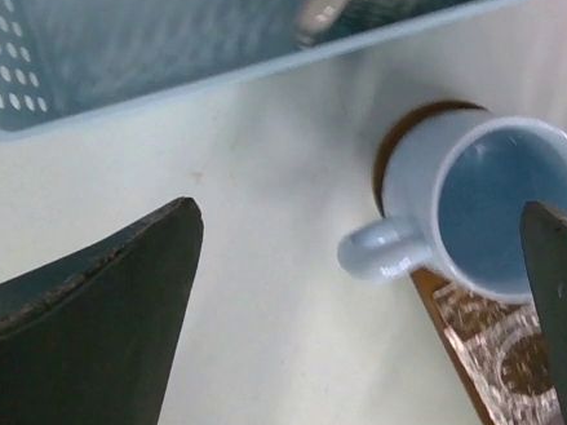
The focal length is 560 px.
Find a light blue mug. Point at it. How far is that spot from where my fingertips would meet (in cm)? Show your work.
Where the fingertips would meet: at (359, 218), depth ~ 14.9 cm
Light blue mug: at (492, 211), depth ~ 33.1 cm
Ahead = object depth - fingertip depth = 33.1 - 14.9 = 18.2 cm
Right of the fingertips ~ 7.7 cm
Down from the fingertips ~ 1.9 cm
Total distance = sqrt(ahead**2 + right**2 + down**2) = sqrt(18.2**2 + 7.7**2 + 1.9**2) = 19.9 cm
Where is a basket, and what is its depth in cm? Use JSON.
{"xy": [9, 93], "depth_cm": 27.9}
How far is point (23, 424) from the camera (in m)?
0.073
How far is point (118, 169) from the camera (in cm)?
34.2
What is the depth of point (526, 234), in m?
0.147
